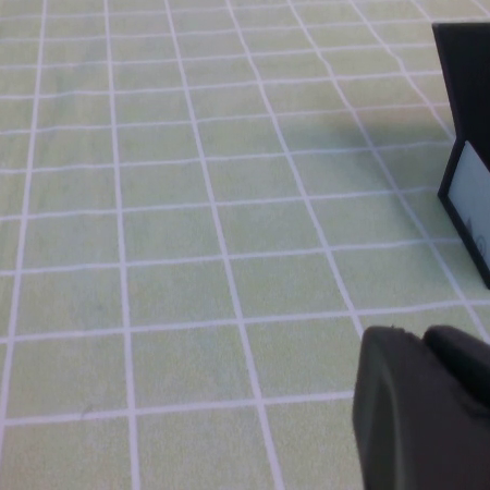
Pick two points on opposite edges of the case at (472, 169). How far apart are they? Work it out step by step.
True span: about 11.1 cm
Edges: (472, 23), (472, 258)
Span in pixels = 258 - 23 = 235 px
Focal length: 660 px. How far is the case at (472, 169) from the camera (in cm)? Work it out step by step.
Distance from the camera = focal length * true span / span in pixels = 660 * 11.1 / 235 = 31.2 cm
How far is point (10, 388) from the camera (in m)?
0.270
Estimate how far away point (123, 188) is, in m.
0.361
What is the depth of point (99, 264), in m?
0.320
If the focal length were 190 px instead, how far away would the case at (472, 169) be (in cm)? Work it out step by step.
Distance from the camera = focal length * true span / span in pixels = 190 * 11.1 / 235 = 9.0 cm
